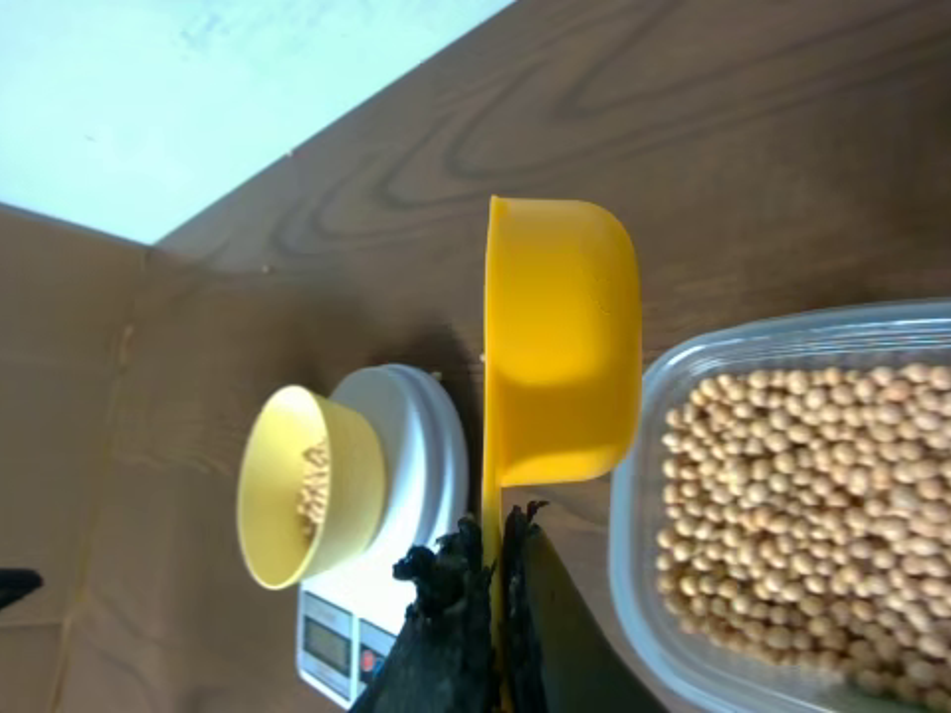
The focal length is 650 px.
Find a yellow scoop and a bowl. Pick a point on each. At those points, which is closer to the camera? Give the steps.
Yellow scoop: pixel (559, 284), depth: about 10.5 cm
Bowl: pixel (300, 422), depth: about 42.7 cm
Depths: 10.5 < 42.7
Answer: yellow scoop
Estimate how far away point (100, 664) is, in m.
0.830
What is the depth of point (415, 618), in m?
0.069
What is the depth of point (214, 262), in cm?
81.6
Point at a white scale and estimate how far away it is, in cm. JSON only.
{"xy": [353, 601], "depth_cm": 40.8}
